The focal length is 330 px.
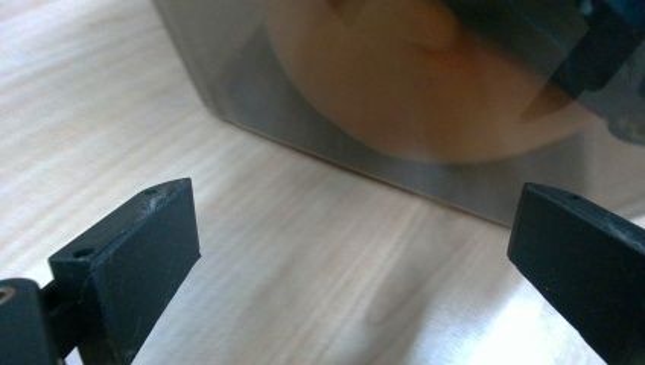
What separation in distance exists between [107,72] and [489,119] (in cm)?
18.9

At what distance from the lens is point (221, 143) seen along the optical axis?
0.519 feet

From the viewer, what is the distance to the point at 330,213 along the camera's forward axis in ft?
0.473

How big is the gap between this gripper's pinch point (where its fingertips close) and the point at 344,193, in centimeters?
3.7

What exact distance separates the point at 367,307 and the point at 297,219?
0.149 feet

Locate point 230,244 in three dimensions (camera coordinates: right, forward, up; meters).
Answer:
(-0.037, 0.134, -0.025)

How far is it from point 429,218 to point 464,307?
39mm

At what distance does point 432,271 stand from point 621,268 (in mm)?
74

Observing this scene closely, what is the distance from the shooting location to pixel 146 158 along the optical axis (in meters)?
0.151

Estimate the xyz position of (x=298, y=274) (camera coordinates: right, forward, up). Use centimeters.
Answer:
(-0.9, 13.0, -3.7)

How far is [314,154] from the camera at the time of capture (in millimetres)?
157

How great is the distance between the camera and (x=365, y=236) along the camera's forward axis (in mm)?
140

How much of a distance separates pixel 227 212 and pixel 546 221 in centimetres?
11.3

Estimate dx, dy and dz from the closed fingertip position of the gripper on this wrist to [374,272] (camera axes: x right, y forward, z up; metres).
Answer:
(0.011, 0.020, -0.030)

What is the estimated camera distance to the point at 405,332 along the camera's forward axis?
0.400 feet

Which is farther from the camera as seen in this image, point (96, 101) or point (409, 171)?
point (96, 101)

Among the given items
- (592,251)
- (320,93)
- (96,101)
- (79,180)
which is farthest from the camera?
(96,101)

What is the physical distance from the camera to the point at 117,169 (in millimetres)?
147

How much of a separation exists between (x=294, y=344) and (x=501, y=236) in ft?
0.327

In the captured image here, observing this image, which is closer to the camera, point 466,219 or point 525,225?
point 525,225

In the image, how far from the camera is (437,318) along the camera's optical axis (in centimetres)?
12.5

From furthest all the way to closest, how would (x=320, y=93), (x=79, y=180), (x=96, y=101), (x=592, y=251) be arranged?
(x=96, y=101) → (x=79, y=180) → (x=320, y=93) → (x=592, y=251)

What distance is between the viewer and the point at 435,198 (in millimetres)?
148

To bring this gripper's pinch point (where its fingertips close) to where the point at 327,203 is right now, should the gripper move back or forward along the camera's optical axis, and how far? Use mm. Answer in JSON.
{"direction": "forward", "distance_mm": 34}

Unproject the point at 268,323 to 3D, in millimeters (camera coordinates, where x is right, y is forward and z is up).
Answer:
(-19, 120, -52)

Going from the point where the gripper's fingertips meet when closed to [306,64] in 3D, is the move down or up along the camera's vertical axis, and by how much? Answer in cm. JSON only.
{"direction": "up", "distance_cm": 4.7}

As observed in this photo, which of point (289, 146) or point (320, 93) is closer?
point (320, 93)
